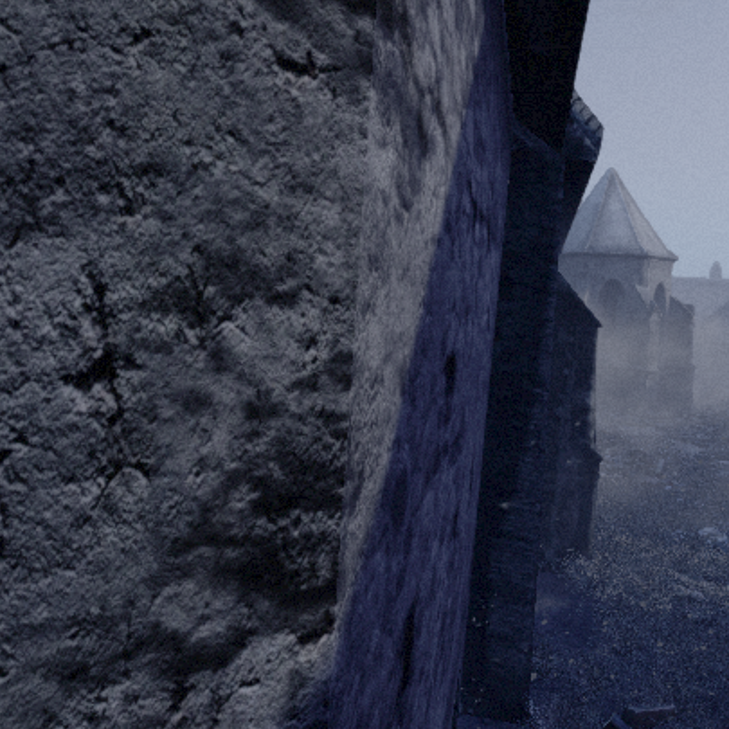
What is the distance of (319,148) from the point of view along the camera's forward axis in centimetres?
107

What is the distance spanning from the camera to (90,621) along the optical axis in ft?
3.28

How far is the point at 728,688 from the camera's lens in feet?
23.8

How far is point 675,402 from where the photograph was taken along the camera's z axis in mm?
26796

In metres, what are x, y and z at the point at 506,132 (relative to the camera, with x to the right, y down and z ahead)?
(1.41, -2.30, 5.32)

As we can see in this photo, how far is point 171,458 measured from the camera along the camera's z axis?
1023mm

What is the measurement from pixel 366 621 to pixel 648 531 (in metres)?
12.6

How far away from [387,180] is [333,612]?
923 millimetres

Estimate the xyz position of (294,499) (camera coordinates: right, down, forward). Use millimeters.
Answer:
(-123, 246, 1156)

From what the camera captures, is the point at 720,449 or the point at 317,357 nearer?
the point at 317,357

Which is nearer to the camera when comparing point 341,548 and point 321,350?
point 321,350

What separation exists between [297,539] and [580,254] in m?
27.3

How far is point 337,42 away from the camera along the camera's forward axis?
1054 millimetres

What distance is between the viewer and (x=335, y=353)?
1155mm

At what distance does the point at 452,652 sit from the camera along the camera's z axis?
404 cm

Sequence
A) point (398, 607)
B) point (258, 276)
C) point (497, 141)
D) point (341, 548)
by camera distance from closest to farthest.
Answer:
point (258, 276) → point (341, 548) → point (398, 607) → point (497, 141)

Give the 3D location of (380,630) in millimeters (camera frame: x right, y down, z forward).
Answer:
(59, 716, 1689)

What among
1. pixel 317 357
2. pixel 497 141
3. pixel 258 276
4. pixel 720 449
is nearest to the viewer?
pixel 258 276

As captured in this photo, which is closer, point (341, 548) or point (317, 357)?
point (317, 357)

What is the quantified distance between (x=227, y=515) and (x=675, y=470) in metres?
19.2

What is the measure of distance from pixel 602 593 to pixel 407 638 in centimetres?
935

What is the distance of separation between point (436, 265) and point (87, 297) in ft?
4.37

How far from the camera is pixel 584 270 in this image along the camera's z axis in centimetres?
2586
